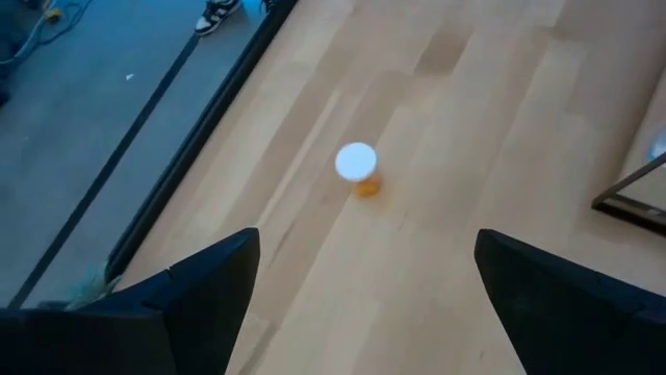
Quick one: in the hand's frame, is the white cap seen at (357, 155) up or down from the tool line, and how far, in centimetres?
3.4 down

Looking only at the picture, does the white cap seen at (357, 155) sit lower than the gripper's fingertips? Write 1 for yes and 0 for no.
0

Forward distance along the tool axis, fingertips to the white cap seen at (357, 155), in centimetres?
26.1

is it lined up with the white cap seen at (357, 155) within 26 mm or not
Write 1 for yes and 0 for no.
0

